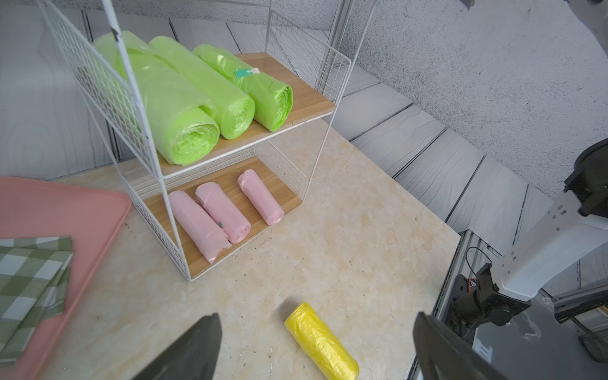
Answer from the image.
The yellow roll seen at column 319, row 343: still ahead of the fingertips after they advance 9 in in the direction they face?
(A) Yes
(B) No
B
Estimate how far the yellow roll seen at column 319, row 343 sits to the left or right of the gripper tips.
right by 0.5 in
